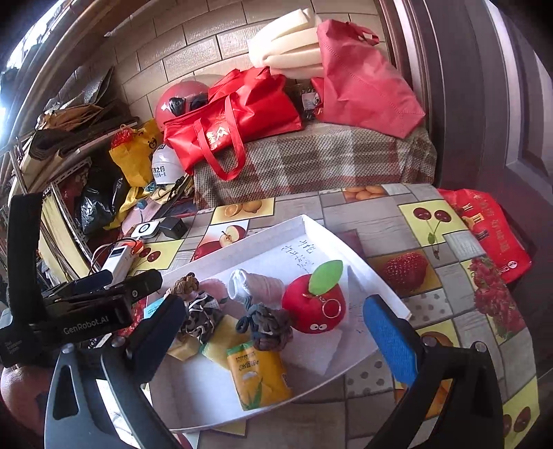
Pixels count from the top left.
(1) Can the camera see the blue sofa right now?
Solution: nope
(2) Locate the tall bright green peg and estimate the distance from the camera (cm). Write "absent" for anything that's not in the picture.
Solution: absent
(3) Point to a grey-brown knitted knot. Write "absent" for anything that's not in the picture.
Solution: (268, 326)
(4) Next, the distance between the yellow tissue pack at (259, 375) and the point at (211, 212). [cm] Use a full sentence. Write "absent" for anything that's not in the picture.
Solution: A string stretched from the yellow tissue pack at (259, 375) to the point at (211, 212) would measure 43.5 centimetres.
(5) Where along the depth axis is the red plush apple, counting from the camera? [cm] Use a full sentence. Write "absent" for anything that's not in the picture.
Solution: From the lens, the red plush apple is about 19.8 centimetres away.
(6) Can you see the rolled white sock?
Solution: yep
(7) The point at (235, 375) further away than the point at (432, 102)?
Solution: nope
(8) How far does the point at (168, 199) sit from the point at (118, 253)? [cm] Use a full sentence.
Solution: The segment joining the point at (118, 253) and the point at (168, 199) has a length of 33.4 centimetres.
